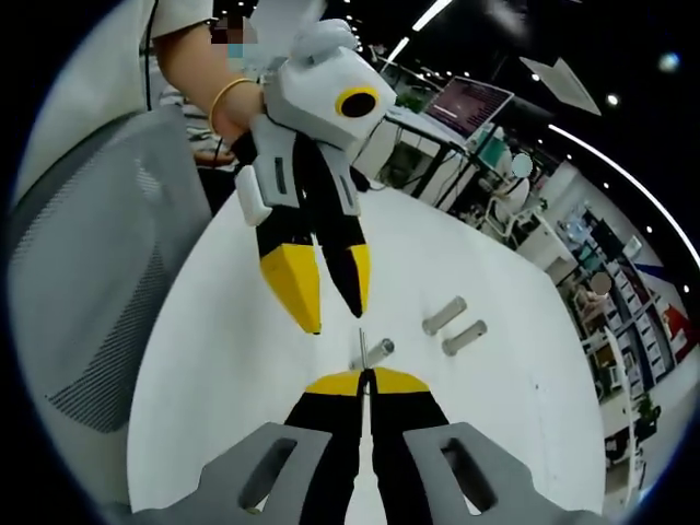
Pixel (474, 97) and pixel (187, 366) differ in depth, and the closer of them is pixel (187, 366).
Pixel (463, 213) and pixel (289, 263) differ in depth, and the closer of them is pixel (289, 263).
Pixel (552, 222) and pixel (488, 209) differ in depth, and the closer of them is pixel (488, 209).
